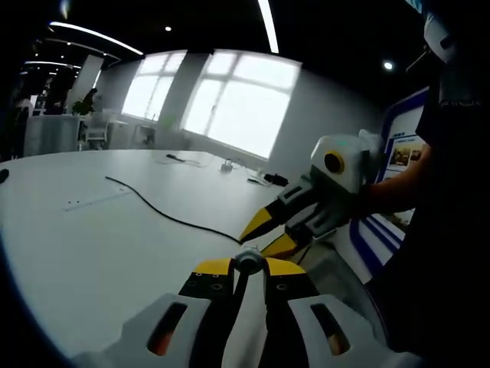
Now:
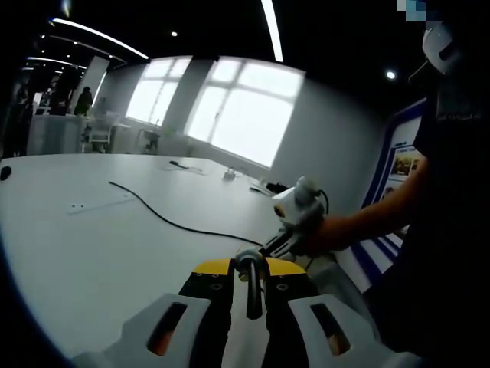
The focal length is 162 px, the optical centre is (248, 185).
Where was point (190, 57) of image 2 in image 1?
[185, 52]
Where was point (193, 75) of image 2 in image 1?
[188, 69]
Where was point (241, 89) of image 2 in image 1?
[237, 81]
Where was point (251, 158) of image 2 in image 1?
[248, 150]
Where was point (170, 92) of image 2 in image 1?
[165, 87]
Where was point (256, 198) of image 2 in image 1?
[254, 189]
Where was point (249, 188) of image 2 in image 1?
[247, 180]
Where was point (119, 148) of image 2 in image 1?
[115, 145]
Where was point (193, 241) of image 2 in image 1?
[191, 233]
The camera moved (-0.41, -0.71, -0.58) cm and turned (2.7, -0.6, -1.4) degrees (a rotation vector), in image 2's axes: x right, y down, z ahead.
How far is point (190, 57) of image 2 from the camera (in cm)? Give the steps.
Match in image 1: (185, 52)
Lens distortion: too large to triangulate
Depth by eye ~ 267.3 cm
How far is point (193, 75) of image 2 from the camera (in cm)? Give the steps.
Match in image 1: (188, 69)
Lens distortion: too large to triangulate
Depth by eye ~ 267.2 cm
